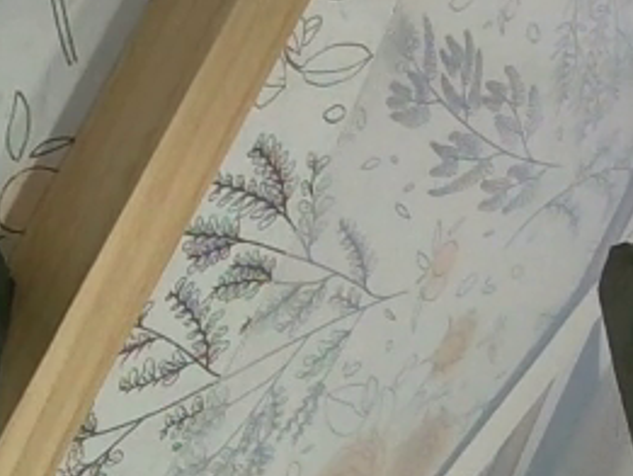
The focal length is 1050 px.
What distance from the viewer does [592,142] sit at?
315 millimetres

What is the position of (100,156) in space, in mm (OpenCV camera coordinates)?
(-32, -12, 154)

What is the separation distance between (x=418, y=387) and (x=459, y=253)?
0.137ft

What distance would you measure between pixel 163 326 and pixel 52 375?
0.121ft

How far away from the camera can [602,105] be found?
310 mm

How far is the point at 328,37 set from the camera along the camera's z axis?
19.1 centimetres

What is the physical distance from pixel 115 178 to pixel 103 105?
0.011m

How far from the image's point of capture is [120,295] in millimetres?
162

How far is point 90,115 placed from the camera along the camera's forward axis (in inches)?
6.09

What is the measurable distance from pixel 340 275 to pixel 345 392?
41mm

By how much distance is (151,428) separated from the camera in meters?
0.203

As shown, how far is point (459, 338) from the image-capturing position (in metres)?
0.300

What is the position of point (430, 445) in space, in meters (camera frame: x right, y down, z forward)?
(0.034, 0.061, 0.319)

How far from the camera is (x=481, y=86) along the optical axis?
0.804 ft

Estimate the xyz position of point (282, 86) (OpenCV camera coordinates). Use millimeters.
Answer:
(-6, -28, 187)

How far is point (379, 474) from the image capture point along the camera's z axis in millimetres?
300
